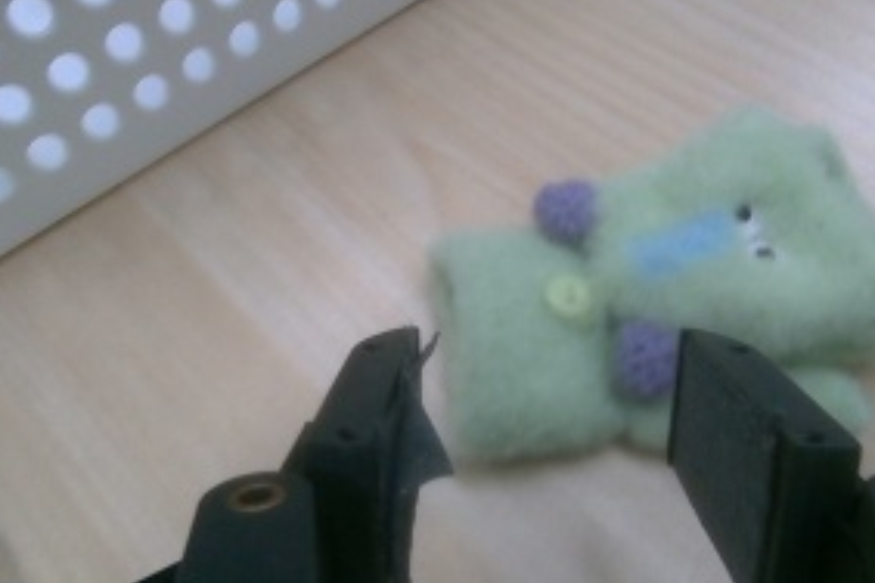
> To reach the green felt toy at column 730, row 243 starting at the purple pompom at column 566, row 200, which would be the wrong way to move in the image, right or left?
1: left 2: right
1
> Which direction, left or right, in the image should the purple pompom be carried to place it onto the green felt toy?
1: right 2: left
1
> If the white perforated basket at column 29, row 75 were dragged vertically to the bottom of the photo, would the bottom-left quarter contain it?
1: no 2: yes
2
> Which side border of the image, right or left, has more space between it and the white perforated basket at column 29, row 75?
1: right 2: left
1
